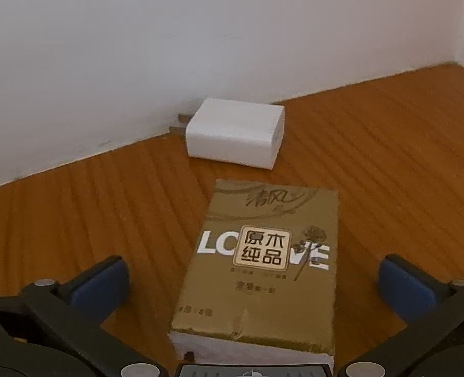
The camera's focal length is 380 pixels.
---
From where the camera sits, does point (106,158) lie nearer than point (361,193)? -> no
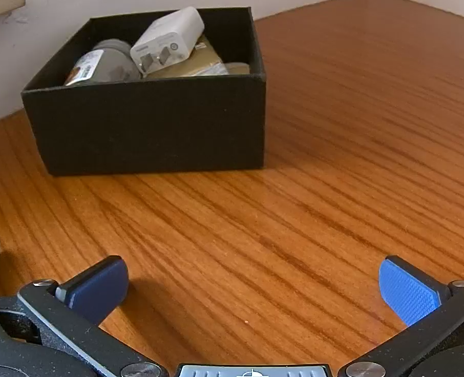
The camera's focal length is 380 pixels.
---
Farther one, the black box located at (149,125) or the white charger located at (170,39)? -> the white charger
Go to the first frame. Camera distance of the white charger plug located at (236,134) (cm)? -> around 17.3 cm
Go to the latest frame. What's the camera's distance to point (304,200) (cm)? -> around 17.1 cm
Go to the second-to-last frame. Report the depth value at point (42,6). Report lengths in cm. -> around 14.3 cm
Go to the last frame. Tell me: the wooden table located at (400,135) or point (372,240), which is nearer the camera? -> point (372,240)
